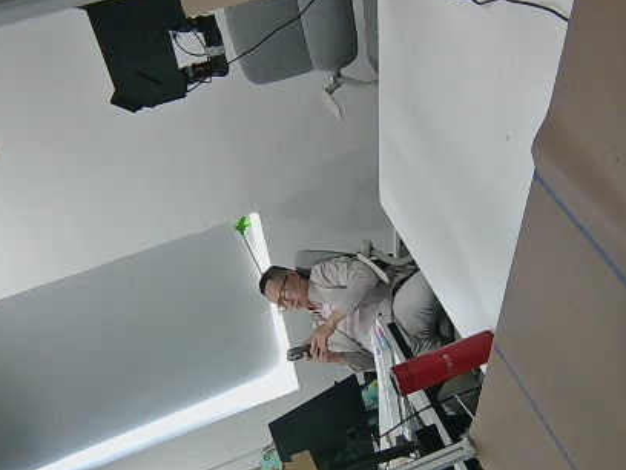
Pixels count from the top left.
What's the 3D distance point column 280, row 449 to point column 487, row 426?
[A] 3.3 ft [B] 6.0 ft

A

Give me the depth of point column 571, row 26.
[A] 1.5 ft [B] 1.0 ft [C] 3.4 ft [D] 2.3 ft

D

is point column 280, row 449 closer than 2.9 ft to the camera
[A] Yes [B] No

B

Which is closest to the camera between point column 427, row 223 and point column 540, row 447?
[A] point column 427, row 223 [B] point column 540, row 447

B

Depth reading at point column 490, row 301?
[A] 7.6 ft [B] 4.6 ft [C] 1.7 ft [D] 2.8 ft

B

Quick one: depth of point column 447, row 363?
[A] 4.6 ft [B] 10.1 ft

A

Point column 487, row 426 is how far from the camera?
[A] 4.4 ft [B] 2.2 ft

A

